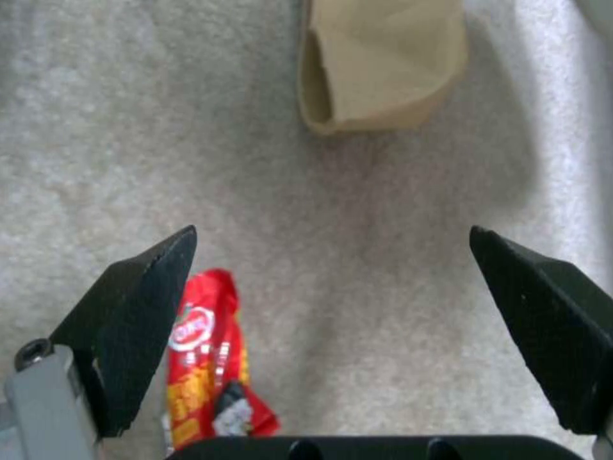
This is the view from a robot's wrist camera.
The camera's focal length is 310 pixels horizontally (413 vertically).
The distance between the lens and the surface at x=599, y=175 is 34.3 cm.
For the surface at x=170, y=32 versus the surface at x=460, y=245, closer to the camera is the surface at x=170, y=32.
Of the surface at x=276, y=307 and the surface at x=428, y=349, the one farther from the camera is the surface at x=428, y=349.
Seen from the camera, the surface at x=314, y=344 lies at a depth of 17.1 cm.
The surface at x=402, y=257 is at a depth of 20.7 cm.
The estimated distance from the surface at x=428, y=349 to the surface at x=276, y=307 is 11.0 cm.
